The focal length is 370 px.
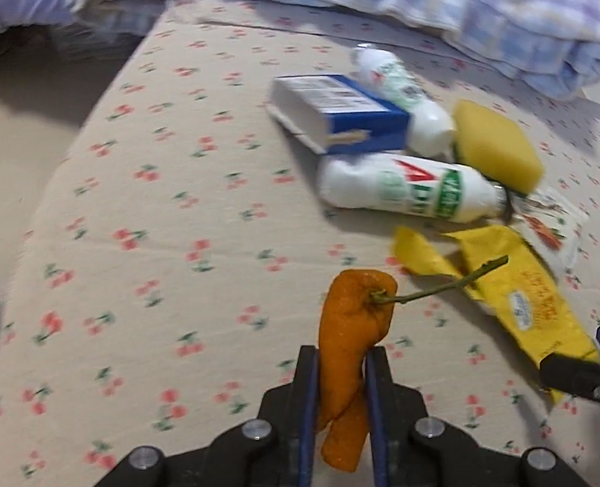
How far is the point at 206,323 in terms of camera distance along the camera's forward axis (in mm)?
167

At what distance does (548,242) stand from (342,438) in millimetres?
184

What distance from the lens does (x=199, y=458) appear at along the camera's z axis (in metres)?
0.071

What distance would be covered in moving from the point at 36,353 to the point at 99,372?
38 mm

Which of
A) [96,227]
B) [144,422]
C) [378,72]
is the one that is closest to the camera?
[144,422]

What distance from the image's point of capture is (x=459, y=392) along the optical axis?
6.58 inches

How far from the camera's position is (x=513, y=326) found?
176 millimetres

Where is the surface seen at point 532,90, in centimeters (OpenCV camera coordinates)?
(28.2, -19.9, 36.5)

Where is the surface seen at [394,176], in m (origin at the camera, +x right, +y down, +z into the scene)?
(0.050, -0.037, 0.192)

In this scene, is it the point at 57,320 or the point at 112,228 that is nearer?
the point at 57,320

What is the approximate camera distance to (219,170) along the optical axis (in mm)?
216

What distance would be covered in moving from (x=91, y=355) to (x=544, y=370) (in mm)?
220

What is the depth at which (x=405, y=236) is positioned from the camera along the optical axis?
199 mm

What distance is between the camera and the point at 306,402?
0.084m

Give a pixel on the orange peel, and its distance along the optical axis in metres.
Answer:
(351, 332), 0.109 metres

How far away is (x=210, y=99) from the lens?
24.9 centimetres

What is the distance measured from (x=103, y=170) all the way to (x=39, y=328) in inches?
4.01

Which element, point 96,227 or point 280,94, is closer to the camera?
point 96,227
